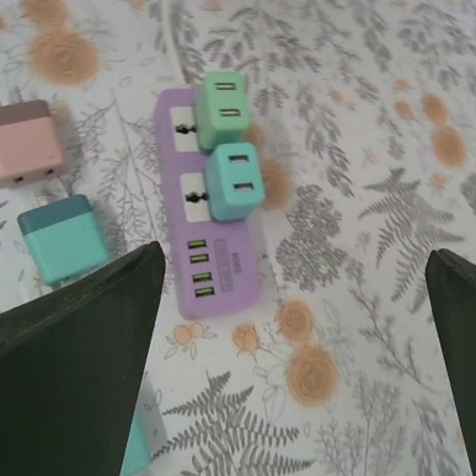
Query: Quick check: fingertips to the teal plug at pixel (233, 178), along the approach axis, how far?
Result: approximately 11.5 centimetres
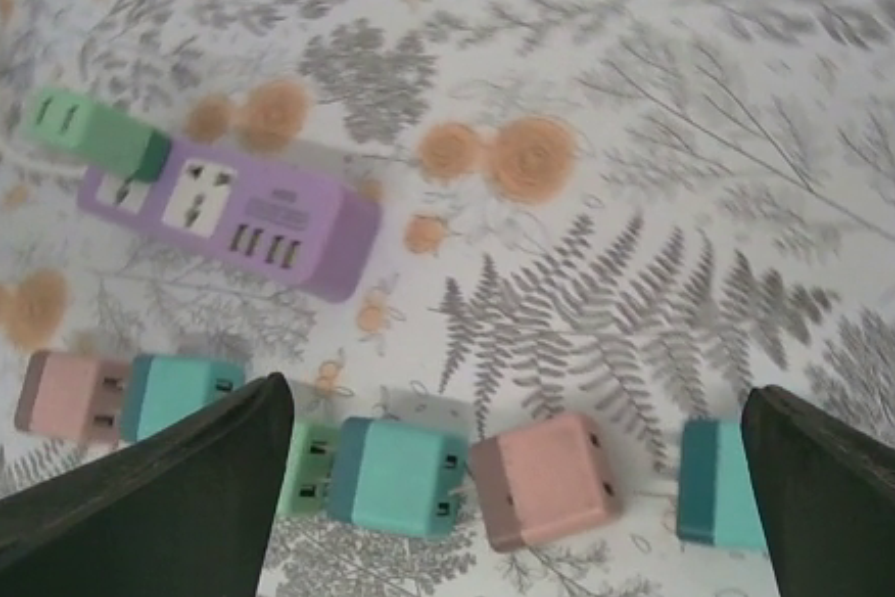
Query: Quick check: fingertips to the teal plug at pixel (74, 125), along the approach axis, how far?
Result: approximately 19.6 centimetres
